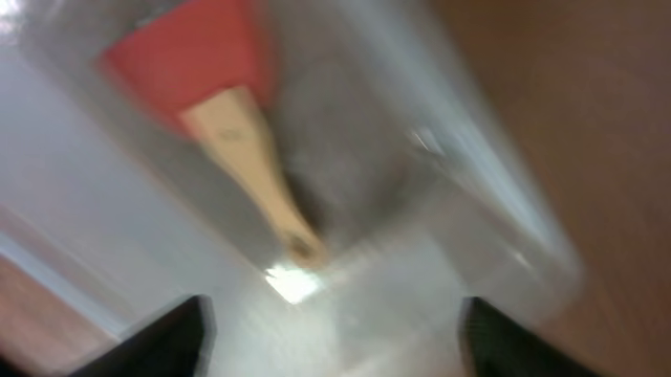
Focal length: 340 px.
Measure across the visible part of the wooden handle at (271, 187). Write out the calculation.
Physical size ~ 14.0 cm
Endpoints: (211, 98), (322, 262)
Size in pixels = sqrt((322 - 211)**2 + (262 - 98)**2) = 198 px
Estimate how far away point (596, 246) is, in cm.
25.5
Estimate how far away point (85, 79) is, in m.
0.216
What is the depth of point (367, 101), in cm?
22.0
